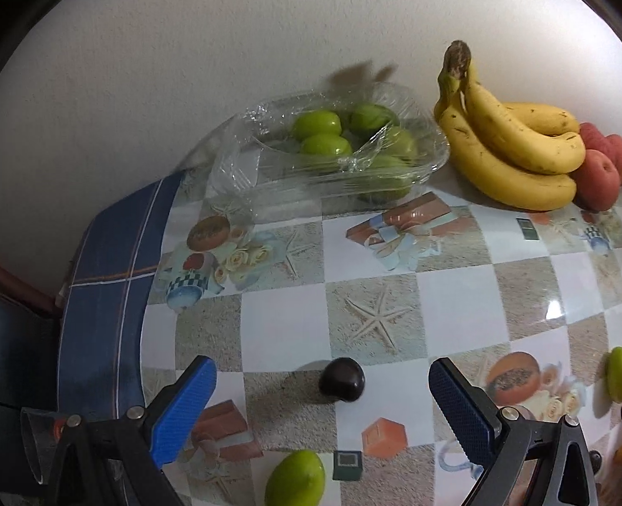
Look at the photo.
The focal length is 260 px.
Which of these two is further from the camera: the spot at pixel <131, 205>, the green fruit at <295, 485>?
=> the spot at pixel <131, 205>
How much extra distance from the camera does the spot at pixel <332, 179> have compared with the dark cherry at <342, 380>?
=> about 3.7 cm
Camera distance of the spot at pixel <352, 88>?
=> about 23.7 cm
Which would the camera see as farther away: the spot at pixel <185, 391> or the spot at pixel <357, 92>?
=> the spot at pixel <357, 92>
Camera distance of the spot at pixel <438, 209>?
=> about 20.2 cm
